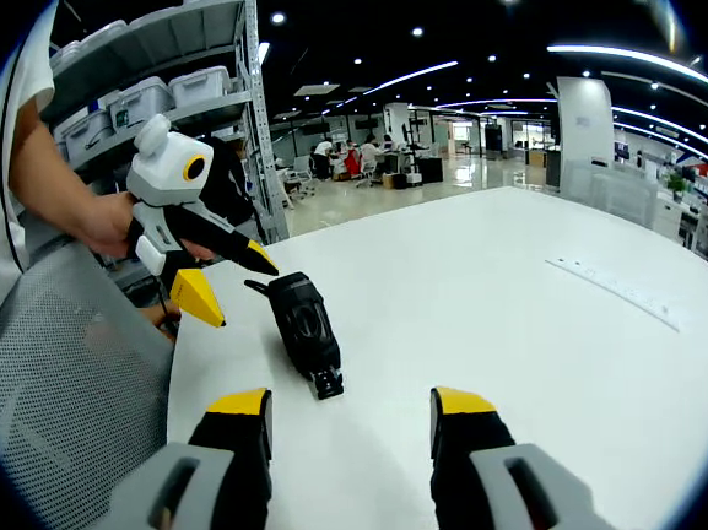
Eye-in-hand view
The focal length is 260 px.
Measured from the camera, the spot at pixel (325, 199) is 4.445 metres away.
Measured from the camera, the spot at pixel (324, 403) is 0.201 metres away.
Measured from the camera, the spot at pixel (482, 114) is 5.180 metres away.
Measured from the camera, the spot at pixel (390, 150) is 4.956 metres away.
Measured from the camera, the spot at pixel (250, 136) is 1.271 metres away.
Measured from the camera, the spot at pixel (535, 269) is 0.340 metres away.
